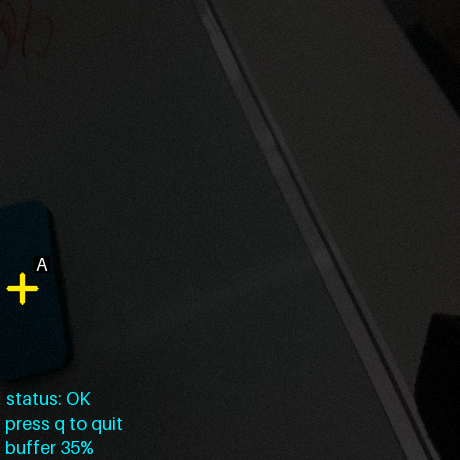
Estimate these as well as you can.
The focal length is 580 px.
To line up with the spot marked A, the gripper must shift left.
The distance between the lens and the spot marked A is 39.0 cm.
